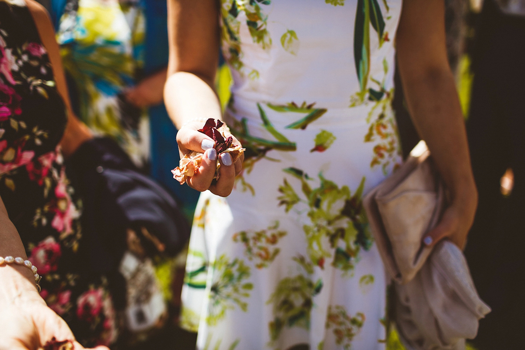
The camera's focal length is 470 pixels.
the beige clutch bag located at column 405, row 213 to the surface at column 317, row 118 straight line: 213 mm
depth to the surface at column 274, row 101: 758 mm
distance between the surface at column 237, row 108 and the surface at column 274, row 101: 75 mm
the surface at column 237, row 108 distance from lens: 801 mm
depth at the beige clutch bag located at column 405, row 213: 766 mm
